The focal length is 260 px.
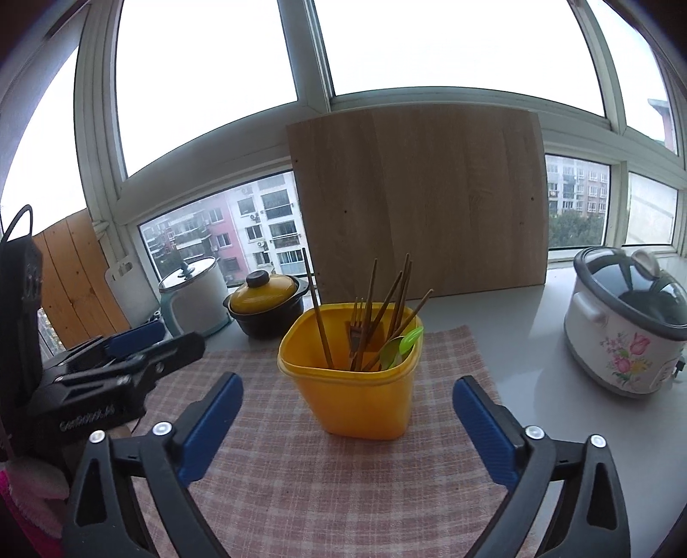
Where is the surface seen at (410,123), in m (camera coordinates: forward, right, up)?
(0.418, 0.126, 0.337)

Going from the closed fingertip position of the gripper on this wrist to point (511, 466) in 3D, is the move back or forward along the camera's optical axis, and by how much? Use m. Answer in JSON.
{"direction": "back", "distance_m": 0.070}

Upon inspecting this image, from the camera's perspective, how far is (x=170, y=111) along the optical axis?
46.3 centimetres

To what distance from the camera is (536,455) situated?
53 millimetres

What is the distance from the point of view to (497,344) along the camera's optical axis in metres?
0.395

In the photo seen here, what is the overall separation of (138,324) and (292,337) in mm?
719

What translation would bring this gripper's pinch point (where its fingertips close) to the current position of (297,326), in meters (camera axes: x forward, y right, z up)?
(0.178, -0.058, 0.003)

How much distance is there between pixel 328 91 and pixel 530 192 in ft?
1.597

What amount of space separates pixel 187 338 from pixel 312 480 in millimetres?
237

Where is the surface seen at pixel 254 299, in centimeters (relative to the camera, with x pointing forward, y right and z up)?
(50.1, -17.9, -0.2)

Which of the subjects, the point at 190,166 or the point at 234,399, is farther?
the point at 190,166

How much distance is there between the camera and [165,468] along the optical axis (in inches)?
1.94

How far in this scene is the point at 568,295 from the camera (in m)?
0.452

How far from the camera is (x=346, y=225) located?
51.7cm

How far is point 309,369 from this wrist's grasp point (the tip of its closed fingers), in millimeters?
116

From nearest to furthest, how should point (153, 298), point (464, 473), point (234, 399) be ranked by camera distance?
point (234, 399) < point (464, 473) < point (153, 298)

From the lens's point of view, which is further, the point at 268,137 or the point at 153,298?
the point at 153,298

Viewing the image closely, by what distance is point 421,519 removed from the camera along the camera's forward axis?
0.196 m

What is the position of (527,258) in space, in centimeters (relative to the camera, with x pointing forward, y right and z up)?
(49.5, 41.7, 9.1)

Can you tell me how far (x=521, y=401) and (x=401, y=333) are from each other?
0.698 ft

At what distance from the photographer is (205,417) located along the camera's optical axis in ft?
0.257

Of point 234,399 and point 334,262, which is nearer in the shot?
point 234,399

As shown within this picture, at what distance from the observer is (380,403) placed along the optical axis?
0.241 metres

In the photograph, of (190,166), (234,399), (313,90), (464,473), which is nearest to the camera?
(234,399)

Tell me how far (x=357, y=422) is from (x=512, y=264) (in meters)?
0.483

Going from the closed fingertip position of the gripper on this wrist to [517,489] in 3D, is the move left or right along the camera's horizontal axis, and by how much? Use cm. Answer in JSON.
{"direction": "right", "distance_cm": 4.4}

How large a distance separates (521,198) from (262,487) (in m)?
0.684
